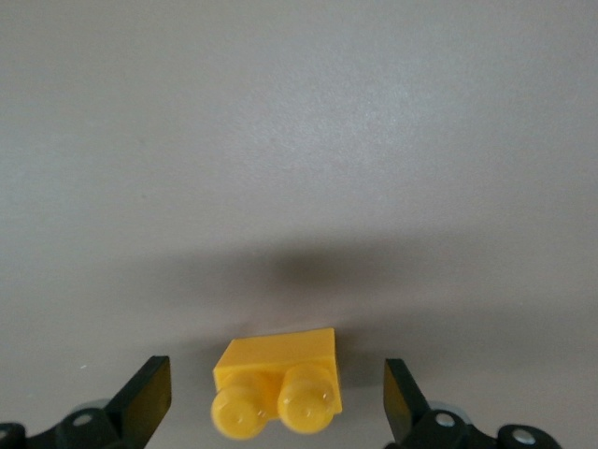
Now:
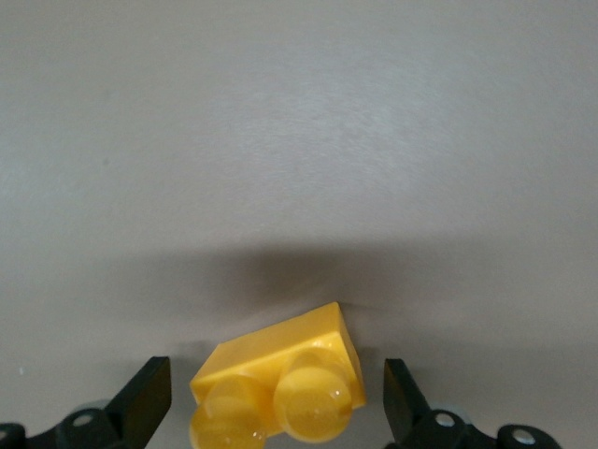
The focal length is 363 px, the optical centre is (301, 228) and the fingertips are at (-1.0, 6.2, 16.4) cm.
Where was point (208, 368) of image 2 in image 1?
[226, 359]
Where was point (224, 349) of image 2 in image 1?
[238, 345]
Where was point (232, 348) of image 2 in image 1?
[245, 346]
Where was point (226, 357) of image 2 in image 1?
[240, 353]
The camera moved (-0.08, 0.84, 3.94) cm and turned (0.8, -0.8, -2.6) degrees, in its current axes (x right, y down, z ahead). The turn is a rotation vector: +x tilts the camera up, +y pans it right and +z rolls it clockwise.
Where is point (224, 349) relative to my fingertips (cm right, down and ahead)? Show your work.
Match in image 1: (238, 345)
Lens distortion: small
Without the rotation = (238, 345) rotated by (-0.8, 0.8, 2.6) degrees = (238, 347)
Parallax in x = 238 - 224 = 14 px
Pixels from centre = 238 - 301 = -63 px
Depth = (focal length * move right - pixels from centre * move ahead) / parallax = (363 * (-0.08) - (-63) * 3.94) / 14 = (-29.04 - (-248.22)) / 14 = 219.18 / 14 = 15.7 cm
Right of the camera = (x - centre x) * depth / focal length = (224 - 301) * 15.7 / 363 = -3.3 cm
Down from the camera = (y - centre y) * depth / focal length = (349 - 228) * 15.7 / 363 = 5.2 cm
Offset = (right, down, depth) - fingertips = (-3.3, 5.2, 15.7) - (-1.0, 6.2, 16.4) = (-2.3, -1.0, -0.7) cm
Between the fingers? maybe
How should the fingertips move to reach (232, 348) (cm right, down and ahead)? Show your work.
Match in image 1: (245, 346)
Lens distortion: small
Without the rotation = (245, 346) rotated by (-0.8, 0.8, 2.6) degrees = (245, 349)
Parallax in x = 245 - 232 = 13 px
Pixels from centre = 245 - 301 = -56 px
Depth = (focal length * move right - pixels from centre * move ahead) / parallax = (363 * (-0.08) - (-56) * 3.94) / 13 = (-29.04 - (-220.64)) / 13 = 191.6 / 13 = 14.7 cm
Right of the camera = (x - centre x) * depth / focal length = (232 - 301) * 14.7 / 363 = -2.8 cm
Down from the camera = (y - centre y) * depth / focal length = (348 - 228) * 14.7 / 363 = 4.9 cm
Offset = (right, down, depth) - fingertips = (-2.8, 4.9, 14.7) - (-1.0, 6.2, 16.4) = (-1.8, -1.3, -1.7) cm
Between the fingers? maybe
